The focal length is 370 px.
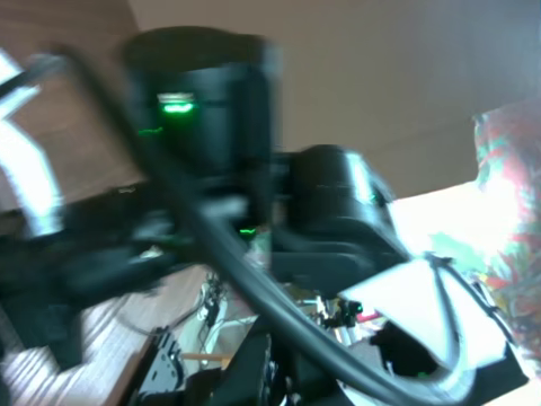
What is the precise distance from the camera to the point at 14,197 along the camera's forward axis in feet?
1.359

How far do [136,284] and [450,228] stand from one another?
9.165ft

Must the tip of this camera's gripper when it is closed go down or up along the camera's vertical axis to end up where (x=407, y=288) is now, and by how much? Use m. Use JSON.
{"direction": "down", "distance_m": 0.023}

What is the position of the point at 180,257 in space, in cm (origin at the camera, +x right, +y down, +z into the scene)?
(-4.8, 2.9, 19.8)

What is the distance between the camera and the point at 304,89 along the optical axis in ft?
2.629

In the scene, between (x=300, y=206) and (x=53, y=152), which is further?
(x=53, y=152)

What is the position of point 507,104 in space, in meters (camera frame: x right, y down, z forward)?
(0.516, -0.215, 0.770)

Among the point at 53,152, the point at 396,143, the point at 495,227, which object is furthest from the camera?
the point at 495,227

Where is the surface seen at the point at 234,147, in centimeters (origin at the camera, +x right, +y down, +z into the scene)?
(-1.6, -2.5, 16.7)

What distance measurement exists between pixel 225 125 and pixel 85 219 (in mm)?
85

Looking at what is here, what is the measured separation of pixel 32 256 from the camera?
0.496ft

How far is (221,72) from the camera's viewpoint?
5.74 inches

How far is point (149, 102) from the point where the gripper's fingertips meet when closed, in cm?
10.4

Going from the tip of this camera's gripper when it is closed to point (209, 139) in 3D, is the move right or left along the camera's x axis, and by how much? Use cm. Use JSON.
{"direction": "left", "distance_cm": 2.9}

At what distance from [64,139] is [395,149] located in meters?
0.659

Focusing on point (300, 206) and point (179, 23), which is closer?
point (300, 206)

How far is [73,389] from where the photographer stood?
0.431m

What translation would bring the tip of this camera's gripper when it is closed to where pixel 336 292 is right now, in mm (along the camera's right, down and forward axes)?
(36, 18, 115)

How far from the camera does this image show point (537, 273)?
2.732 metres

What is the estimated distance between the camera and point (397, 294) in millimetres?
242

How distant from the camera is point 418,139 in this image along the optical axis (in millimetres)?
822

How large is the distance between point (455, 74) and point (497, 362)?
2.132 feet

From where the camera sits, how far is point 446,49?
74.1cm

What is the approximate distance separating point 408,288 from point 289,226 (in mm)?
106

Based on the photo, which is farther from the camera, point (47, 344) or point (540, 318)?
point (540, 318)

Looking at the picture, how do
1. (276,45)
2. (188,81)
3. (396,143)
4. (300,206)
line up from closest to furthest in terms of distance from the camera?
1. (188,81)
2. (300,206)
3. (276,45)
4. (396,143)

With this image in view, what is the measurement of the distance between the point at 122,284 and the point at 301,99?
0.696 metres
